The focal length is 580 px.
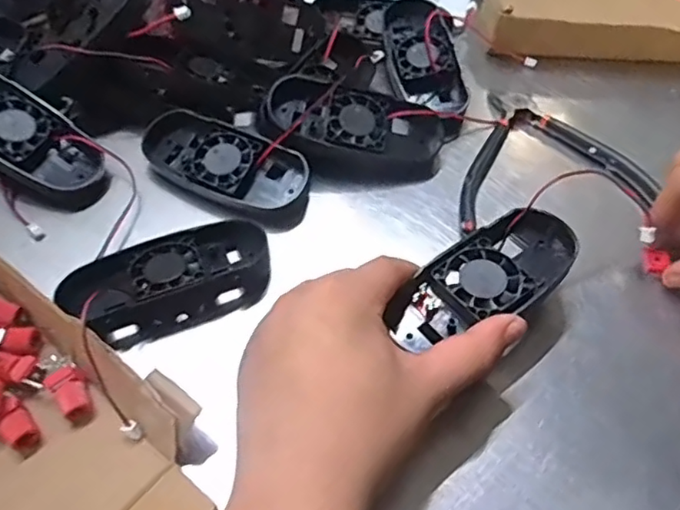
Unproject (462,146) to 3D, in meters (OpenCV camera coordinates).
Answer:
(0.085, -0.076, 0.405)

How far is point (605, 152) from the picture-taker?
1.267ft

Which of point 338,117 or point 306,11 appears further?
point 306,11

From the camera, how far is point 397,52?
0.43 meters

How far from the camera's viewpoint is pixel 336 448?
8.76 inches

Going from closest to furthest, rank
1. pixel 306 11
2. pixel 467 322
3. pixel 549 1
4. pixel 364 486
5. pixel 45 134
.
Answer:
pixel 364 486 < pixel 467 322 < pixel 45 134 < pixel 306 11 < pixel 549 1

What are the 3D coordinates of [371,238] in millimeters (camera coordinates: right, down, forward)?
(21, -11, 392)

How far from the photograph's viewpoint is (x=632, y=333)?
316 millimetres

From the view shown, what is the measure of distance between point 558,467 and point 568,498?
0.046 feet

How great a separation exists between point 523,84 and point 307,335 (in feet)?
1.02

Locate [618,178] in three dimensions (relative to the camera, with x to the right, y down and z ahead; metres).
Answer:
(0.184, -0.050, 0.382)

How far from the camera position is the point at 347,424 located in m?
0.23

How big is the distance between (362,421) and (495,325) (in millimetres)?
82

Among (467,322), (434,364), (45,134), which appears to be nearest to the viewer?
(434,364)

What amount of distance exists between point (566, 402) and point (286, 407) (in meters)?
0.15

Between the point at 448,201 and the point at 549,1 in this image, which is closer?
the point at 448,201

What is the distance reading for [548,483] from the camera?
0.27 m

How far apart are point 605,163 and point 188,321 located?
0.29 metres

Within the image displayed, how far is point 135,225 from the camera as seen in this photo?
36.6cm

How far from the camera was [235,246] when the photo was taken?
347 mm

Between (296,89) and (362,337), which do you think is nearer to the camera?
(362,337)

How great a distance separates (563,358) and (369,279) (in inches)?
4.81

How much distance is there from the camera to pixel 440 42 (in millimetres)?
435
